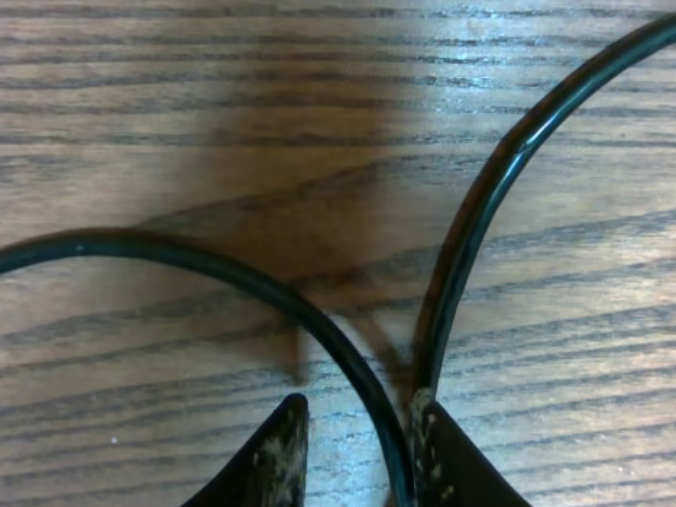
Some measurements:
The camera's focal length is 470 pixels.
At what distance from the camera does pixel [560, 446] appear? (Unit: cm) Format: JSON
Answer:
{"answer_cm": 10.8}
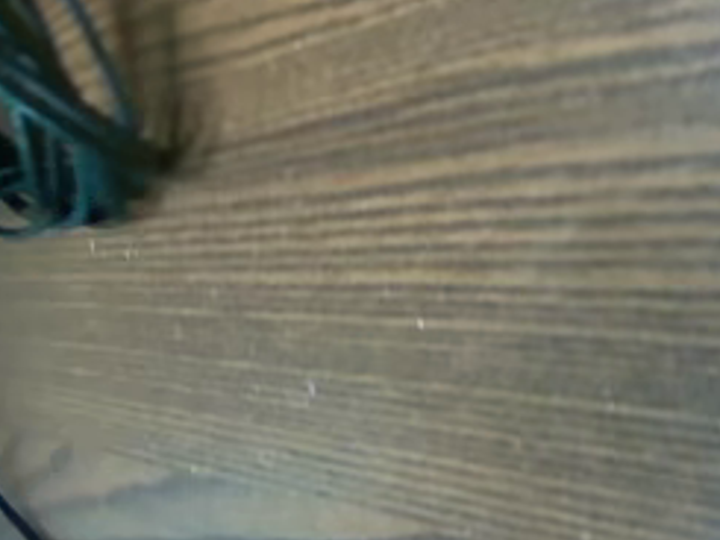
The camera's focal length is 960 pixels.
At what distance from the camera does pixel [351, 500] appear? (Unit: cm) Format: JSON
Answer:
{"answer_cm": 22.5}
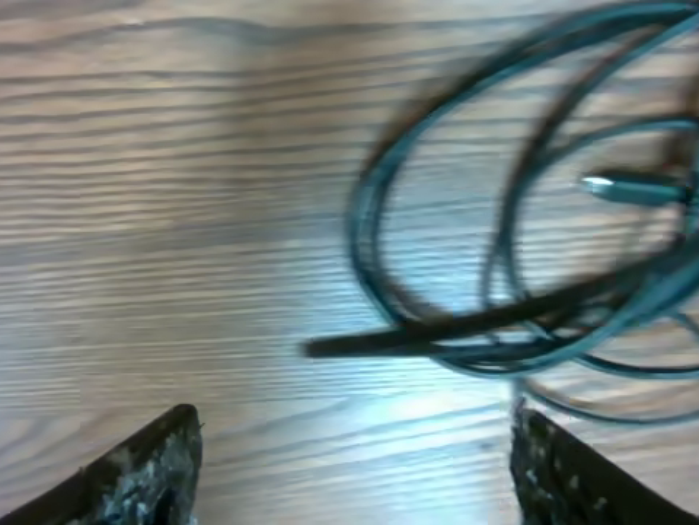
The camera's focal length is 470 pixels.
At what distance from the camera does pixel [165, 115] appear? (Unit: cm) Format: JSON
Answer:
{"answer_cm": 15.9}
